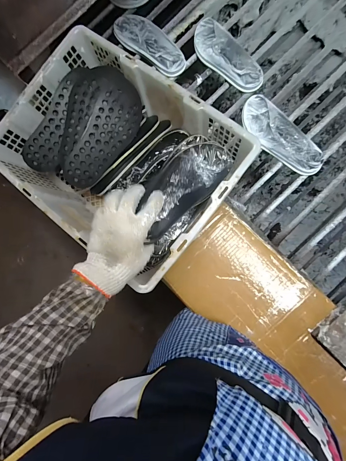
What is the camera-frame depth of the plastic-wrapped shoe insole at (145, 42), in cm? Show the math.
Edges: (116, 19), (185, 67)
Actual size parallel to the image plane ~ 24.7 cm
Size in pixels = sqrt((185 - 116)**2 + (67 - 19)**2) = 84 px
Focal length ~ 240 px
Depth = focal length * actual size / size in pixels = 240 * 24.7 / 84 = 70.6 cm
